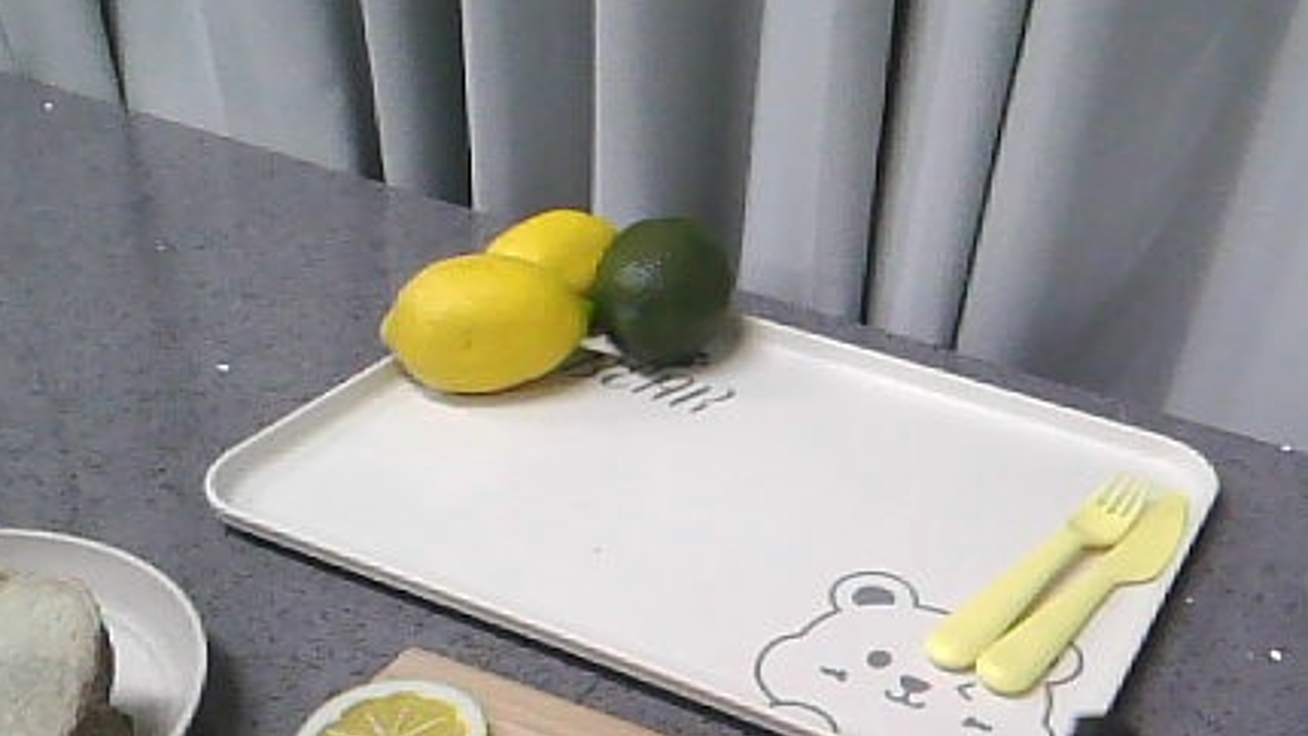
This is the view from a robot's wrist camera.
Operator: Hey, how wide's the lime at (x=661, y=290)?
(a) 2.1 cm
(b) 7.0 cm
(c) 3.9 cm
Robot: (b) 7.0 cm
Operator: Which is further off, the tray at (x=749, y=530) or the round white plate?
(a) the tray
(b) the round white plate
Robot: (a) the tray
